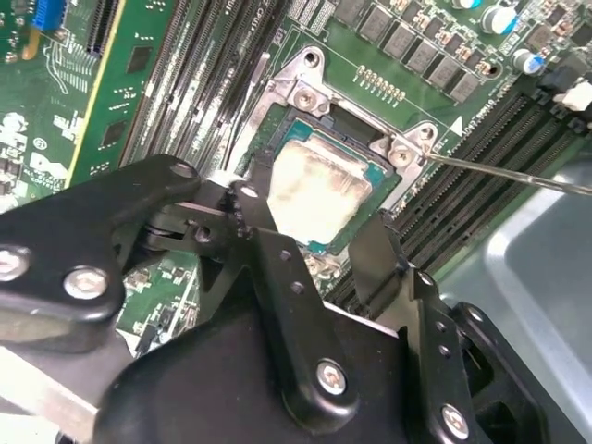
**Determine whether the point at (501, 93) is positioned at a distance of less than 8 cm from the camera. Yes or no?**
No.

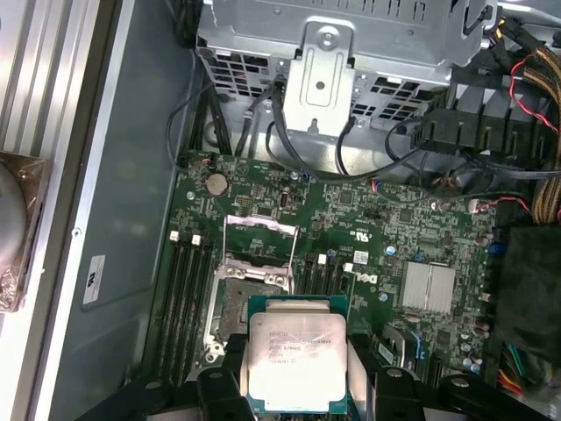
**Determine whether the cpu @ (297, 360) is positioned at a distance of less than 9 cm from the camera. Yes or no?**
No.

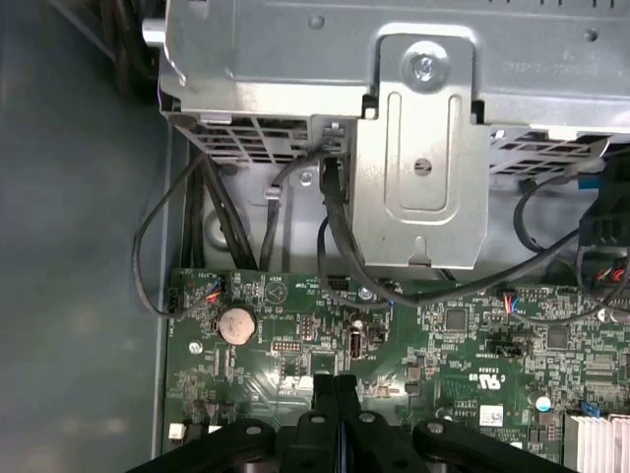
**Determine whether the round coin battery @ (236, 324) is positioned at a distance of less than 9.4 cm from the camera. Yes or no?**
No.

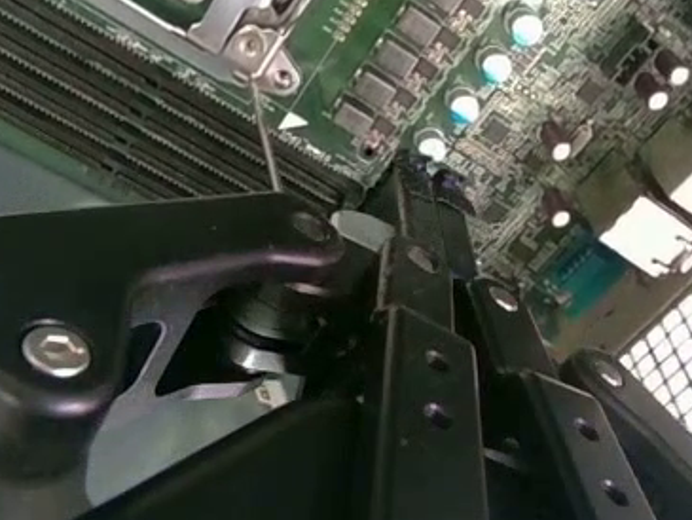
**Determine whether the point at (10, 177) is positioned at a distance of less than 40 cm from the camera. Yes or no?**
Yes.

